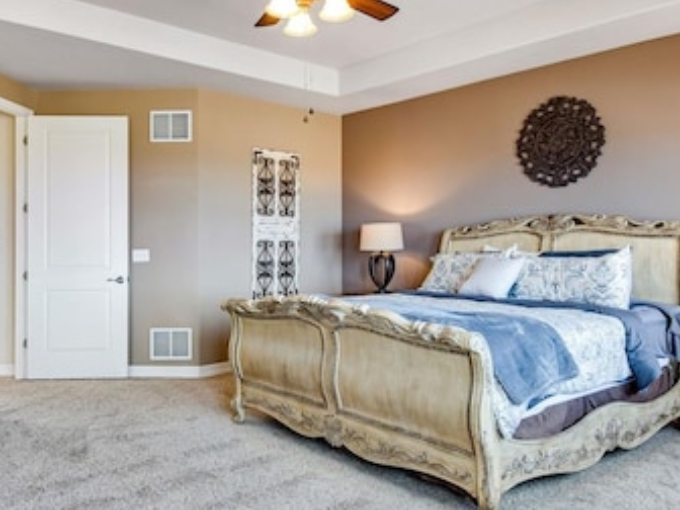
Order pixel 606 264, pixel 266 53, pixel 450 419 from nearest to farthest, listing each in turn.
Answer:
1. pixel 450 419
2. pixel 606 264
3. pixel 266 53

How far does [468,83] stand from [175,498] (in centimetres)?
418

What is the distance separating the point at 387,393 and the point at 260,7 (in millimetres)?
2860

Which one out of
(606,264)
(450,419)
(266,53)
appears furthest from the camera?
(266,53)

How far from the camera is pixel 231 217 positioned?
5.78 metres

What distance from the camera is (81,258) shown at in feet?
17.4

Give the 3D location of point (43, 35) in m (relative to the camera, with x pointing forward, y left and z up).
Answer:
(4.03, 2.05, 1.52)

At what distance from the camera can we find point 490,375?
2575 mm

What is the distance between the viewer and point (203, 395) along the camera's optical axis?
15.7 ft

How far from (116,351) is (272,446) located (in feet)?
7.90

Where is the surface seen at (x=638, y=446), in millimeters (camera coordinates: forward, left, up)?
(3597, -1751, -1118)

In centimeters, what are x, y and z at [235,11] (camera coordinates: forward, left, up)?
(427, 76, 178)

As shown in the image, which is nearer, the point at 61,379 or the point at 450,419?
the point at 450,419

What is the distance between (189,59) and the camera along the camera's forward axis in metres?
4.72

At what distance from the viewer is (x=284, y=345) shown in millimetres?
3679

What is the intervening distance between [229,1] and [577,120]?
2757mm

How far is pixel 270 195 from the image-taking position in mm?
6072

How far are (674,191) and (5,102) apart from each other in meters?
5.30

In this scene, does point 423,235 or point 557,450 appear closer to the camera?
point 557,450

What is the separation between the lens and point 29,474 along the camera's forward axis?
10.3 ft

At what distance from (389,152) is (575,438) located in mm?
3795

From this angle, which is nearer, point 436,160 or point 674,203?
point 674,203

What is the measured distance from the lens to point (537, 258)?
4.29 m
